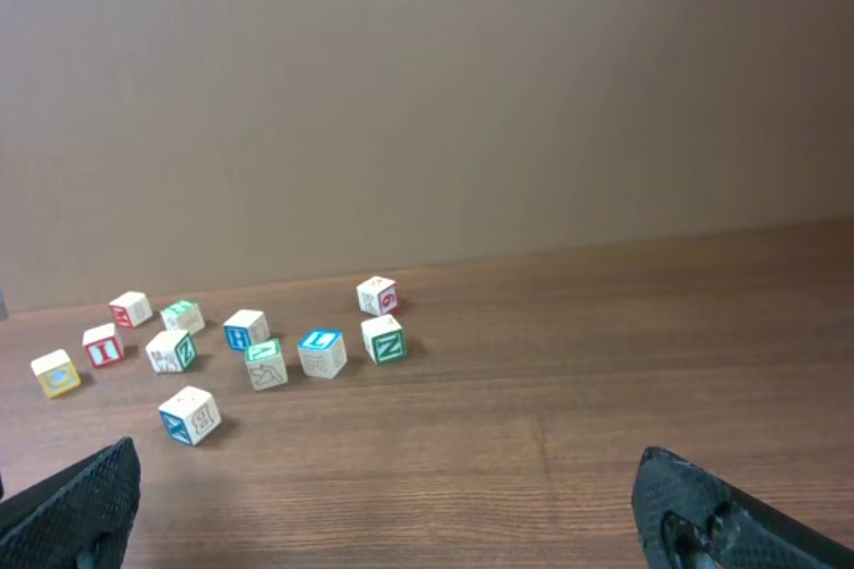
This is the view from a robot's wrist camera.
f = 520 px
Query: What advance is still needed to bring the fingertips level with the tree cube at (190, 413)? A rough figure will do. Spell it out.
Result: Nine inches.
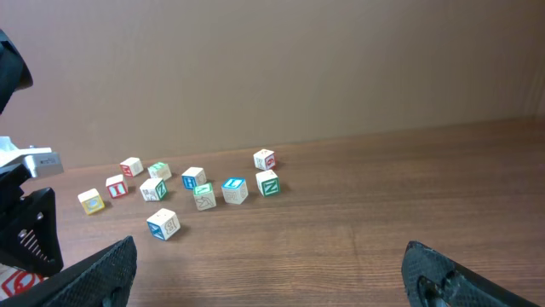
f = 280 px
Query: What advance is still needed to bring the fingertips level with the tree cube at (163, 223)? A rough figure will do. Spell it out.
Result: Nine inches.
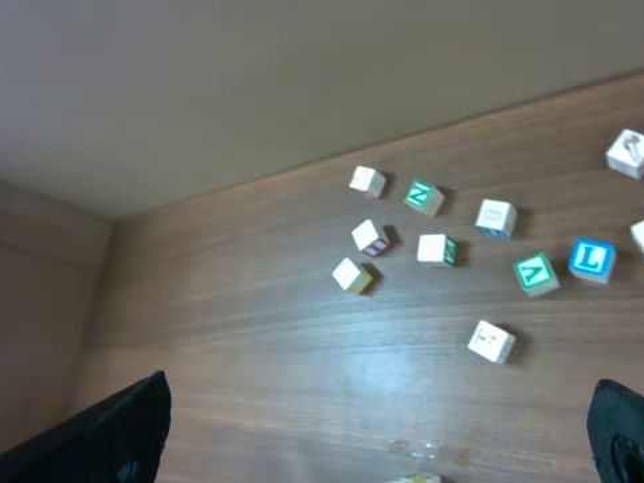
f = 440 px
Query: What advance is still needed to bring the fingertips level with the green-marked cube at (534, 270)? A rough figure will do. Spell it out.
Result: Twelve inches.
